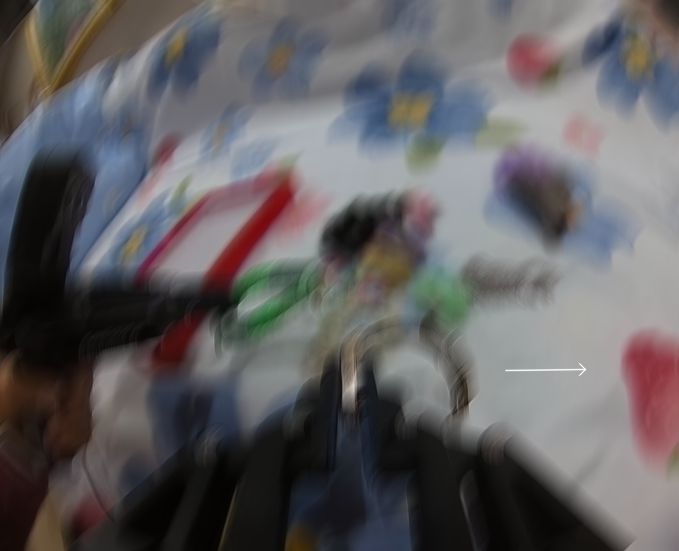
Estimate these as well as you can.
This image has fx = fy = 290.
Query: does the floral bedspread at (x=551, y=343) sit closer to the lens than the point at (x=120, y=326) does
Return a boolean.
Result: False
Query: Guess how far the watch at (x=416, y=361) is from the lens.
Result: 17.4 cm.
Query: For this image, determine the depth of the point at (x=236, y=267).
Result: 29.2 cm.
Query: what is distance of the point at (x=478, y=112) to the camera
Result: 39.1 cm.
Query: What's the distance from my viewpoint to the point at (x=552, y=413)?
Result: 11.3 cm.
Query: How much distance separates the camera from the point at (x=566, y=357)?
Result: 13.5 cm.
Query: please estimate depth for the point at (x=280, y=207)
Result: 35.3 cm.
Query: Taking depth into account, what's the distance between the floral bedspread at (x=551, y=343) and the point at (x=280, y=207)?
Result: 32.5 cm.
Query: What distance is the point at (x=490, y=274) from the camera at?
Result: 20.4 cm.
